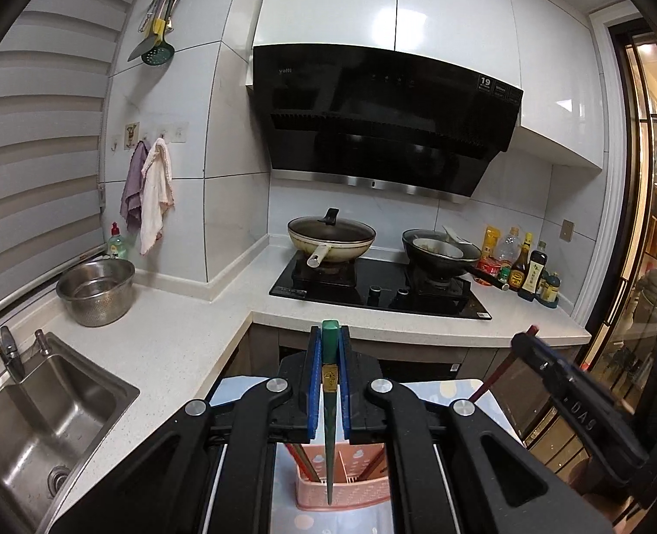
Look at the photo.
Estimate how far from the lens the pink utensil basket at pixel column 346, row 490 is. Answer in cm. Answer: 24.7 centimetres.
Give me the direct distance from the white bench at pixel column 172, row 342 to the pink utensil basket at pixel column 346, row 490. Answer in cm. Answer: 49.5 centimetres.
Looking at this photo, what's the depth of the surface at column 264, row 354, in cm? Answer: 79.3 centimetres.
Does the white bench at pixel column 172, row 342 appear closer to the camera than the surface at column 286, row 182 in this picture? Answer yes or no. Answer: Yes.
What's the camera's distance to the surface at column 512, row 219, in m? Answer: 1.101 metres.
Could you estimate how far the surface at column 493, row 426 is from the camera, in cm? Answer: 5.1 centimetres.
